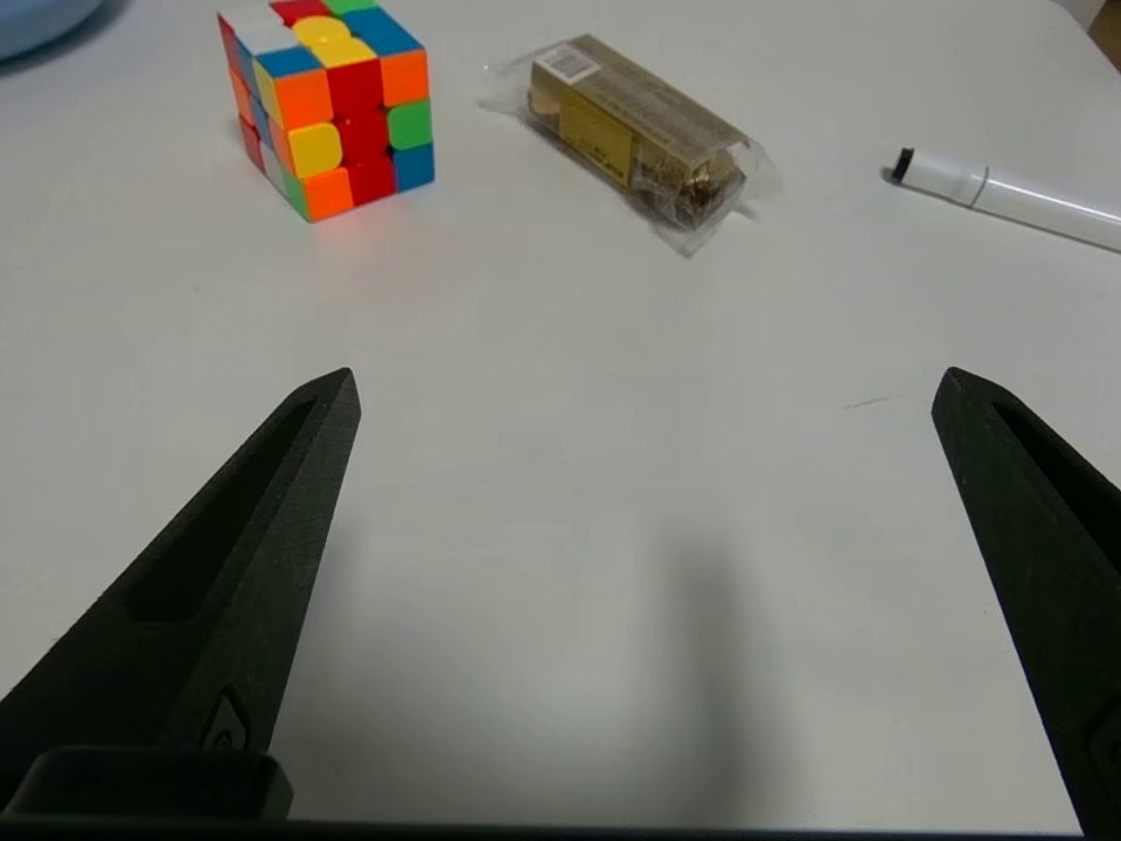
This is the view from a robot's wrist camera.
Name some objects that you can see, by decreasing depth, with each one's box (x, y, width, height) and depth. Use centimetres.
1. gold wrapped snack bar: [486, 35, 287, 218], 28.1 cm
2. colorful rubik's cube: [220, 0, 214, 221], 25.6 cm

